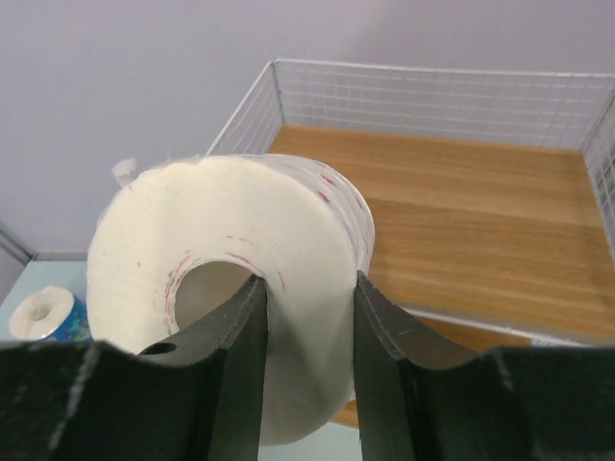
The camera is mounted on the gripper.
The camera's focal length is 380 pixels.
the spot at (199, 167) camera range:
12.1 centimeters
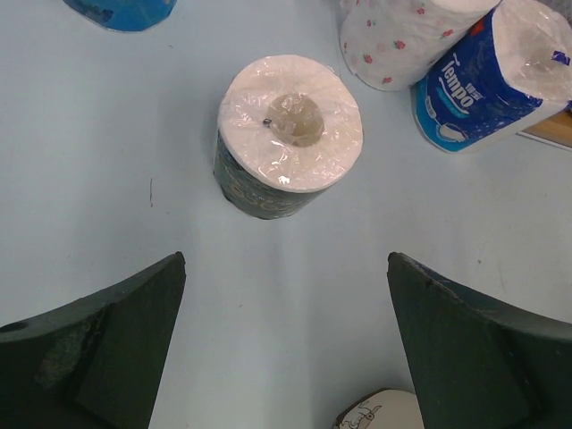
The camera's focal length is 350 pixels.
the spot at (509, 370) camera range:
6.7 centimeters
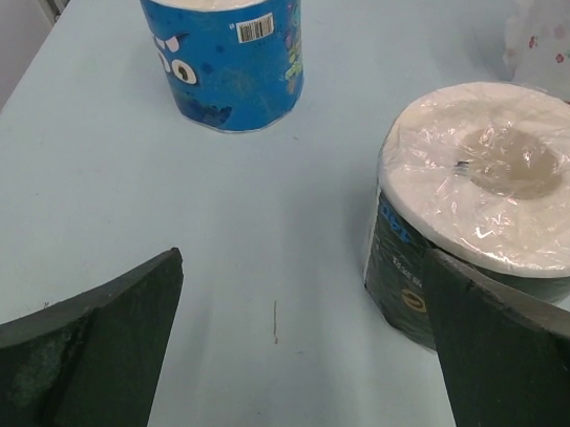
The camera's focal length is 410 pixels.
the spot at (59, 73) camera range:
38.3 centimeters
